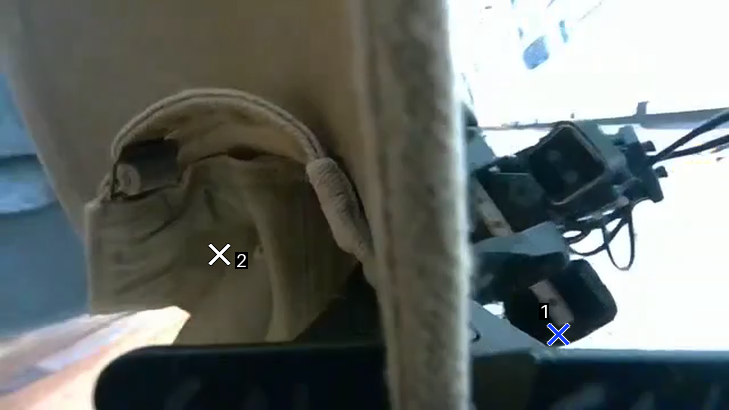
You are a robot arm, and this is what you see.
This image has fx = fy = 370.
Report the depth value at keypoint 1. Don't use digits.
Two hundred thirty-three millimetres
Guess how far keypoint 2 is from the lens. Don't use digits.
One hundred thirty-five millimetres
